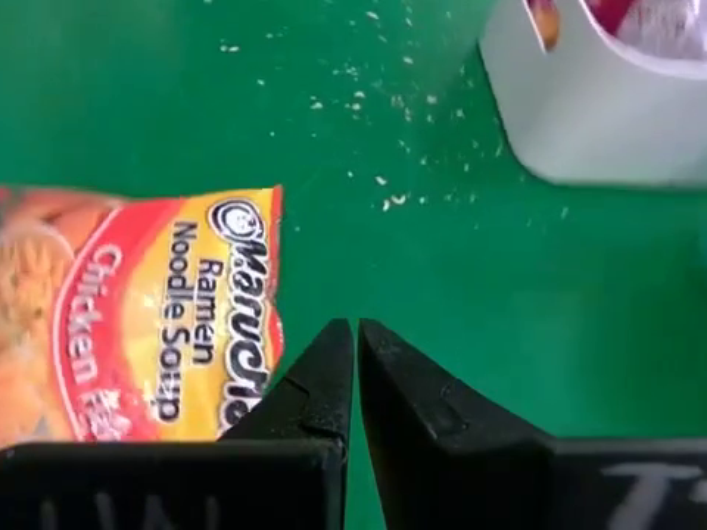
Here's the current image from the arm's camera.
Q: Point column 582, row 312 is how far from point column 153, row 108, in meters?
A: 0.231 m
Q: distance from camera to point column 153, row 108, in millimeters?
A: 236 mm
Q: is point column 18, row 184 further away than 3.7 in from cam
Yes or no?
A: yes
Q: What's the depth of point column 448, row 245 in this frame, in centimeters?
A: 23.4 cm
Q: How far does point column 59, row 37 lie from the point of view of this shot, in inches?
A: 9.7 in
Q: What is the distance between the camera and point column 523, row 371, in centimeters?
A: 21.1 cm
